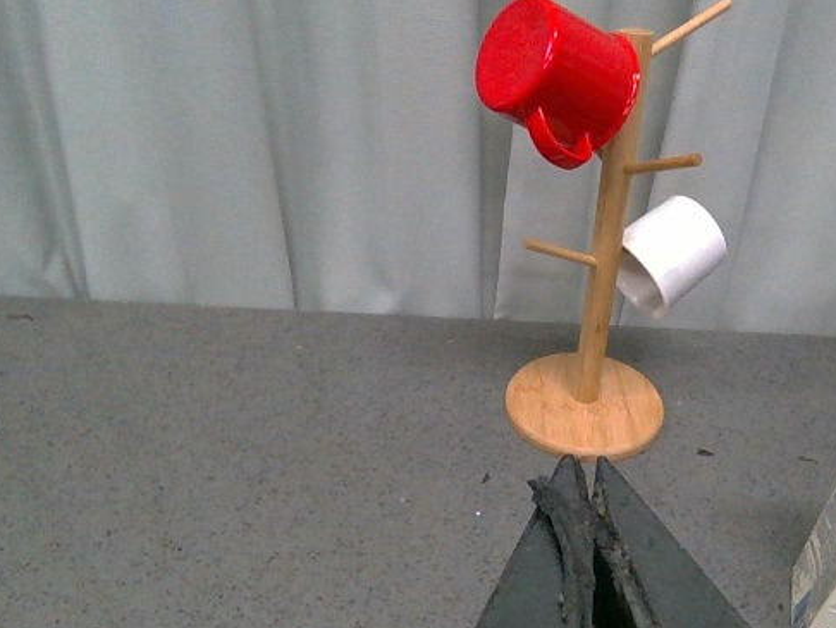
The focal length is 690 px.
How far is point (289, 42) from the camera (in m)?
0.562
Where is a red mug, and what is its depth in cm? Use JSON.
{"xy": [559, 76], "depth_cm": 36.7}
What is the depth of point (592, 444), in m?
0.525
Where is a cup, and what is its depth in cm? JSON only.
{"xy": [675, 245], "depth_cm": 49.2}
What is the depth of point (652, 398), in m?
0.577
